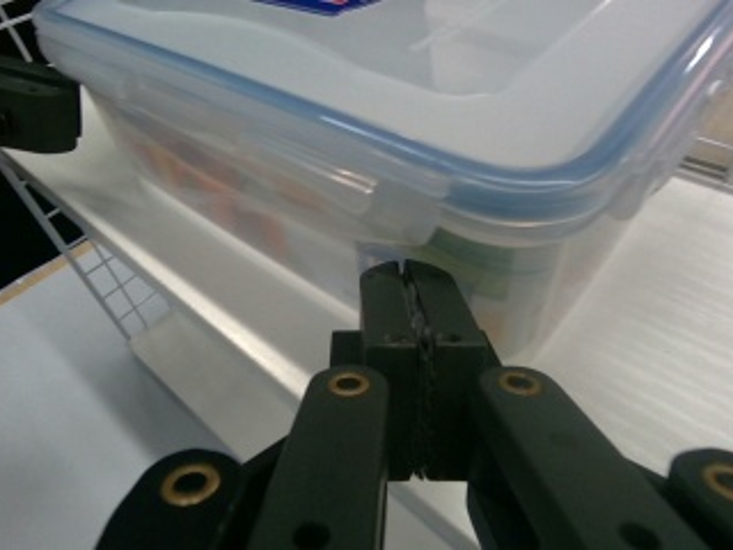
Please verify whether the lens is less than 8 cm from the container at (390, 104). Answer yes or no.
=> No
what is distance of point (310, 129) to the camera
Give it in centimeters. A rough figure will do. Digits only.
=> 10
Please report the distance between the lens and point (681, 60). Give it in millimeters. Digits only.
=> 104
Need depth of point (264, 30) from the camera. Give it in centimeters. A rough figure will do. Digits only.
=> 13
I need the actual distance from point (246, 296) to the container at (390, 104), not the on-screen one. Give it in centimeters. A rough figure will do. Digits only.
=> 8
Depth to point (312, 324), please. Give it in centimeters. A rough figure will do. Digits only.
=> 15
